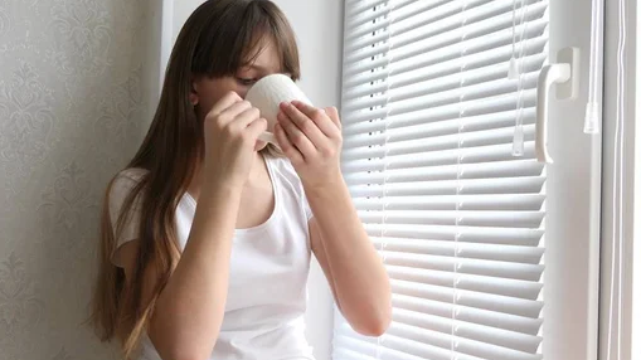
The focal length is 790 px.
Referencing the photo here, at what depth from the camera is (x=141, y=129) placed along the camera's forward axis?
155 cm

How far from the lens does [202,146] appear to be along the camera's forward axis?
1.32m

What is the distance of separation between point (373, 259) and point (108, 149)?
61 cm

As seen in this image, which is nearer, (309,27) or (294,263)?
(294,263)

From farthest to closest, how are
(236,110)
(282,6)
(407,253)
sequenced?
(282,6) → (407,253) → (236,110)

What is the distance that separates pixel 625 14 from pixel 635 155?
172 mm

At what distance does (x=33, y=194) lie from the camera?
1.47 meters

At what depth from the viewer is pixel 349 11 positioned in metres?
1.60

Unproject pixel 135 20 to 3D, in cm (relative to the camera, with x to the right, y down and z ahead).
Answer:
(-36, -31, 156)

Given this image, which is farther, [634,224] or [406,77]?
[406,77]

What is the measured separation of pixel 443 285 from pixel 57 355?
752 mm

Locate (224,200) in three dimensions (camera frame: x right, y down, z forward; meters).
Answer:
(-0.13, 0.03, 1.10)

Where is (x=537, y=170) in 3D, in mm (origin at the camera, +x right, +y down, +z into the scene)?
(282, -12, 1030)

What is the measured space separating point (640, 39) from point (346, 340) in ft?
2.72

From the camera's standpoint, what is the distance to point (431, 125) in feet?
4.20

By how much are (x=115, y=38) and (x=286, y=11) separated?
0.34 m

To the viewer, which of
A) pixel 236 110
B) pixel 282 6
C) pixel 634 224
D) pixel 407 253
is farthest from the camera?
pixel 282 6

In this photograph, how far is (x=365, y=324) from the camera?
126cm

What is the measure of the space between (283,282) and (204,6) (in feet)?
1.51

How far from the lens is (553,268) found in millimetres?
1010

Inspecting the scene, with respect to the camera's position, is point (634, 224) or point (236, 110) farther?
point (236, 110)

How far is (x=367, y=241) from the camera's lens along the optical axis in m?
1.23

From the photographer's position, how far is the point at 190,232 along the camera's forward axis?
1118 millimetres
